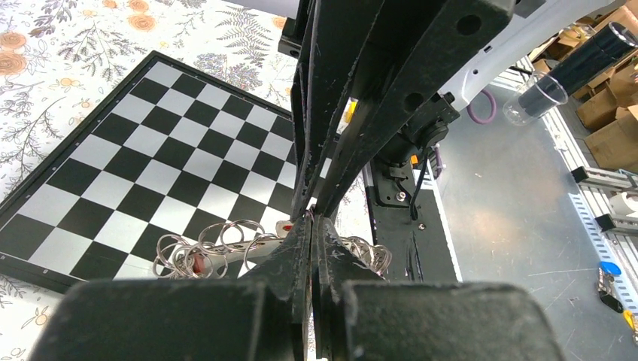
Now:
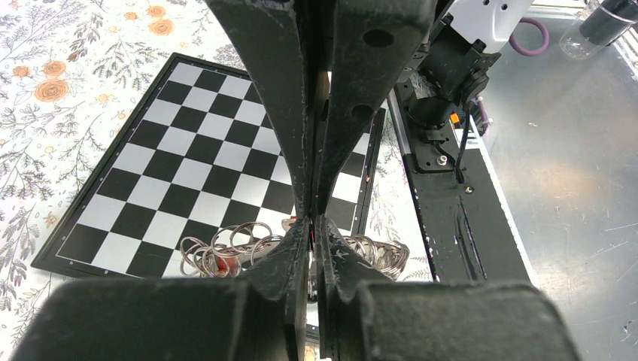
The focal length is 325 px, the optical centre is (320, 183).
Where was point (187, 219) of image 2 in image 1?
[148, 223]
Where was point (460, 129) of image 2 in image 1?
[418, 170]
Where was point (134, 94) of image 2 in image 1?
[103, 84]
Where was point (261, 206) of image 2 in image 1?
[227, 218]
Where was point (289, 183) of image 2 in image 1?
[257, 197]
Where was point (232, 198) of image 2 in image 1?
[198, 207]
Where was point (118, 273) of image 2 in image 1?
[60, 273]
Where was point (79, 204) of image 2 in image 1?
[23, 192]
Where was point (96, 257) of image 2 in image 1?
[35, 254]
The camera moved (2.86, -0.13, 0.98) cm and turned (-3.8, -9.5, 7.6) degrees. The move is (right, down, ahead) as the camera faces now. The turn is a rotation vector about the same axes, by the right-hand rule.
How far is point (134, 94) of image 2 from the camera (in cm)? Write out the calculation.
Match in image 1: (103, 84)
Lens distortion: small
Corrected for the turn = (103, 84) rotated by (3.8, 9.5, -7.6) degrees = (159, 95)
Shift in x = 159 − 134 = 25 px
Pixels from centre = 159 − 320 = -161 px
Depth = (focal length × move right − pixels from centre × move ahead) / shift = (325 × 2.86 − (-161) × 0.98) / 25 = (929.5 − (-157.78)) / 25 = 1087.28 / 25 = 43.5 cm
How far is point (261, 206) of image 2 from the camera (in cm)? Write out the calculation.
Match in image 1: (227, 218)
Lens distortion: small
Corrected for the turn = (227, 218) rotated by (3.8, 9.5, -7.6) degrees = (287, 204)
Shift in x = 287 − 261 = 26 px
Pixels from centre = 287 − 320 = -33 px
Depth = (focal length × move right − pixels from centre × move ahead) / shift = (325 × 2.86 − (-33) × 0.98) / 26 = (929.5 − (-32.34)) / 26 = 961.84 / 26 = 37.0 cm
